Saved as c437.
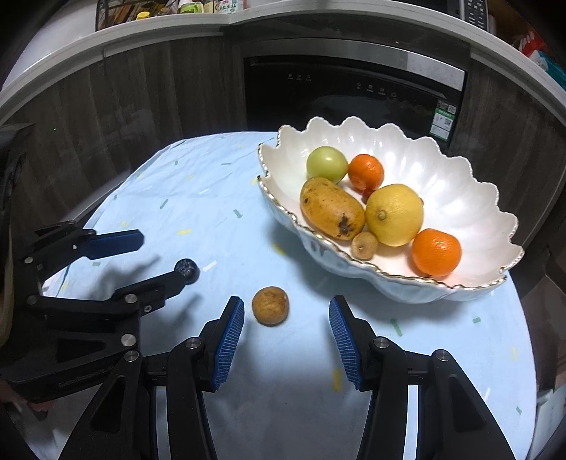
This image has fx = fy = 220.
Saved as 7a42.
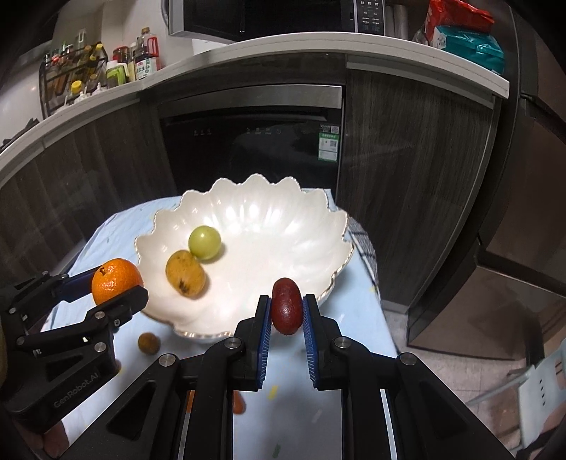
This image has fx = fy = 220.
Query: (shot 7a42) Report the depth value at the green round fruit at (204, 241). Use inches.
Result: 11.0
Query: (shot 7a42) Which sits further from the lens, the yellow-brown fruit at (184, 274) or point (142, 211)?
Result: point (142, 211)
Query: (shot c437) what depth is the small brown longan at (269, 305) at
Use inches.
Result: 5.4
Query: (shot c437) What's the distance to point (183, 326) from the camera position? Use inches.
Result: 5.6
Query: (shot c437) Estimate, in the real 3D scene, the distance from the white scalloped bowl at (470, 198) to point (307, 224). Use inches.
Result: 8.6
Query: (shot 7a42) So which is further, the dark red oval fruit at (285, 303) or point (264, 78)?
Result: point (264, 78)
